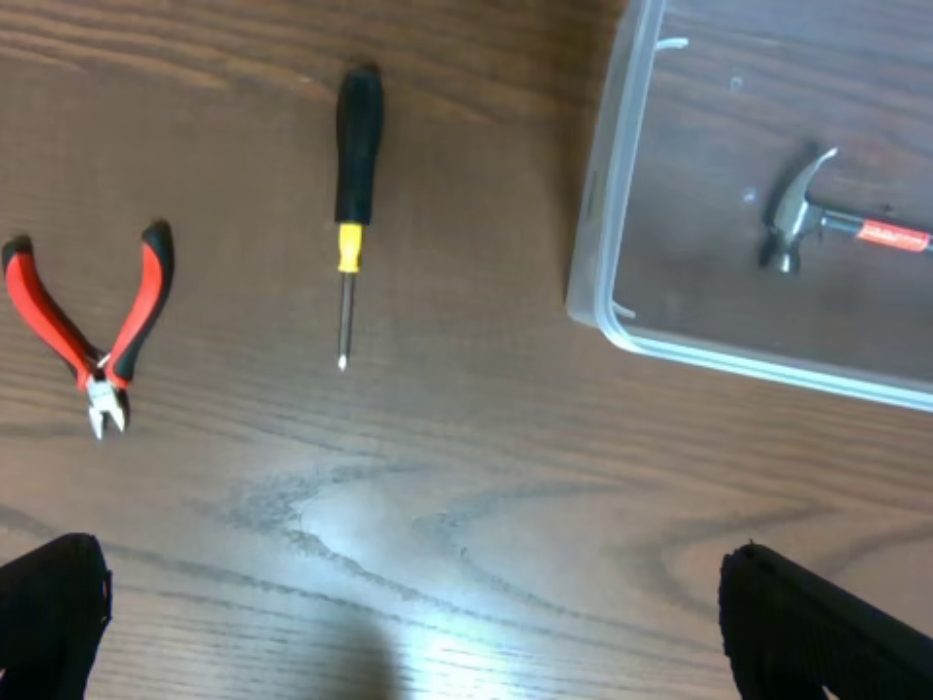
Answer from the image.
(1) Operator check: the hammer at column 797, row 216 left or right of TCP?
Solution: right
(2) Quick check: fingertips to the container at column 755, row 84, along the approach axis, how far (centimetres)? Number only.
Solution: 28.5
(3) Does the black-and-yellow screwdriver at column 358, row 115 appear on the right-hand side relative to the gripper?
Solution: No.
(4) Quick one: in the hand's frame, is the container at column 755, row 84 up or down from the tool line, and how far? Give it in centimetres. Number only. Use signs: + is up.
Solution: 5.3
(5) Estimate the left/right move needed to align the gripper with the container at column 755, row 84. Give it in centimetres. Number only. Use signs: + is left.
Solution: -17.6
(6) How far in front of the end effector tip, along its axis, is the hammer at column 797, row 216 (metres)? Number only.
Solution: 0.257
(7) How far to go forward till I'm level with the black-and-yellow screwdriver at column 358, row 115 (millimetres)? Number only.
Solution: 267
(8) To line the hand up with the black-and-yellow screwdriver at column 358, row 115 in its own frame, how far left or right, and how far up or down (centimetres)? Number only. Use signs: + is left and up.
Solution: (3.0, 3.9)
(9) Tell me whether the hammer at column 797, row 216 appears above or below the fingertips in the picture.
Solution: Above.
